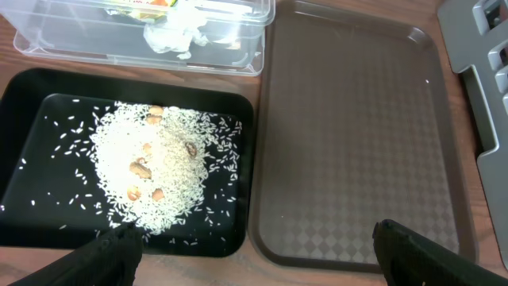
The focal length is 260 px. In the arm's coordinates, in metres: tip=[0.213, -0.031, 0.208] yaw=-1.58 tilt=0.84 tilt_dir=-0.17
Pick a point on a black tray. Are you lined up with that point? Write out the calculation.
Black tray: pixel (43, 90)
Spot straight below the gripper: (220, 241)
Offset right in the picture ≈ -0.226 m
Offset up in the picture ≈ 0.170 m
Picture right, in the arm's axes = (cos(yaw), sin(yaw)) = (cos(-1.58), sin(-1.58)) = (-0.009, -1.000)
Picture up, in the arm's axes = (-sin(yaw), cos(yaw)) = (1.000, -0.009)
Move = offset right * picture right + offset up * picture up = -0.226 * (-0.009, -1.000) + 0.170 * (1.000, -0.009) = (0.172, 0.224) m
Target = tip + move = (0.213, -0.031) + (0.172, 0.224) = (0.385, 0.193) m
Length of the move = sqrt(0.172^2 + 0.224^2) = 0.282 m
Lined up (within 0.02 m)? 0.282 >= 0.02, so no
